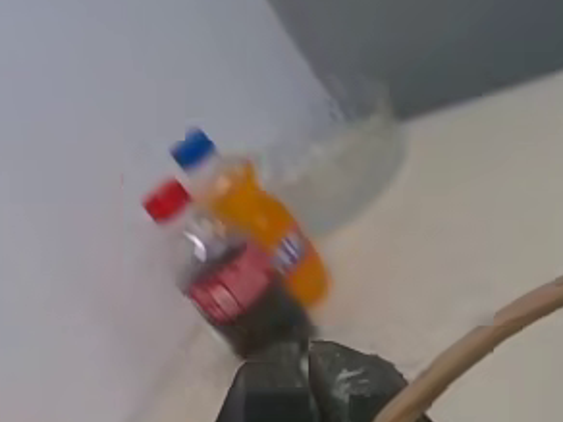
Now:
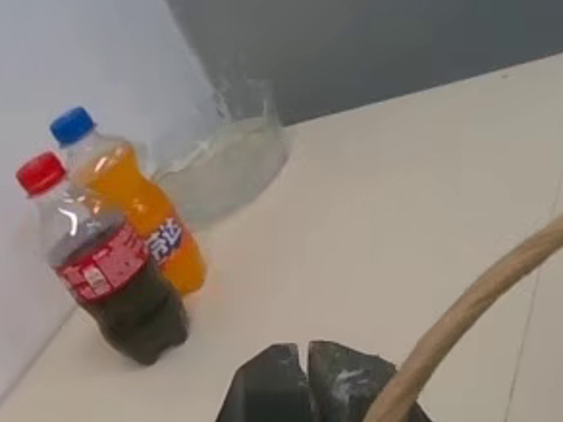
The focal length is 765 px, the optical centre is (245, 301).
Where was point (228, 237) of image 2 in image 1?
[349, 244]
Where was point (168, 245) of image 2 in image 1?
[292, 259]
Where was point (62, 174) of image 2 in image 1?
[186, 199]
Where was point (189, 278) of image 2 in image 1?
[313, 289]
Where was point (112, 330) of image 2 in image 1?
[242, 348]
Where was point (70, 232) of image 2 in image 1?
[197, 255]
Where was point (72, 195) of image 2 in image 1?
[197, 219]
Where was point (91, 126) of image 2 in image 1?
[210, 146]
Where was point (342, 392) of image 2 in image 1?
on the gripper
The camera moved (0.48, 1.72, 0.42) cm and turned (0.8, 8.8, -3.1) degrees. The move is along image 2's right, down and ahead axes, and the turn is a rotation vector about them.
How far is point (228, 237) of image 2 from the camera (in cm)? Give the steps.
In image 1: (349, 244)
Lens distortion: small
Without the rotation = (349, 244) rotated by (-0.8, -8.8, 3.1) degrees = (233, 258)
Disparity in y = 258 - 237 = 21 px
Pixels from centre = 258 - 301 = -43 px
Depth = (focal length * move down - pixels from centre * move ahead) / disparity = (765 * 1.72 - (-43) * 0.42) / 21 = (1315.8 - (-18.06)) / 21 = 1333.86 / 21 = 63.5 cm
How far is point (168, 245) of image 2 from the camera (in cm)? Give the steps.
In image 1: (292, 259)
Lens distortion: small
Without the rotation = (292, 259) rotated by (-0.8, -8.8, 3.1) degrees = (176, 269)
Disparity in y = 269 - 245 = 24 px
Pixels from centre = 269 - 301 = -32 px
Depth = (focal length * move down - pixels from centre * move ahead) / disparity = (765 * 1.72 - (-32) * 0.42) / 24 = (1315.8 - (-13.44)) / 24 = 1329.24 / 24 = 55.4 cm
